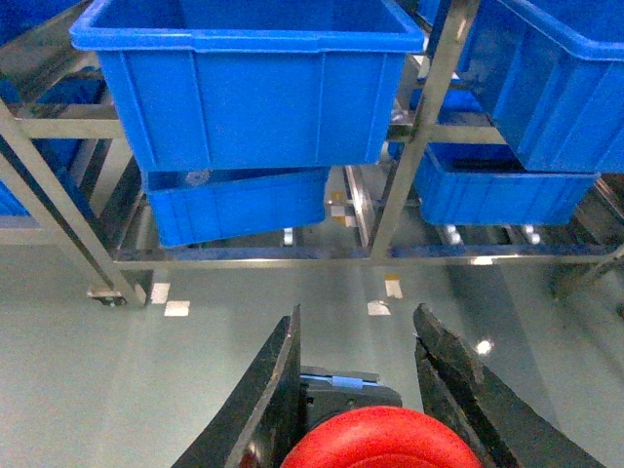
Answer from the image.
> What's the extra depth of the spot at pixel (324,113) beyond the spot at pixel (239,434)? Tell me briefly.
Looks like 400 mm.
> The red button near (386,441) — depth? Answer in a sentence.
That's 65 mm.
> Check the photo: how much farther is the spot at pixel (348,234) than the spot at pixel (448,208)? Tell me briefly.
326 mm, approximately.
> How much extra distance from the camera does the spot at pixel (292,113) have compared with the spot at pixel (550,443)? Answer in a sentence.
The spot at pixel (292,113) is farther by 395 mm.
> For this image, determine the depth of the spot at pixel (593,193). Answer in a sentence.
It's 1136 mm away.
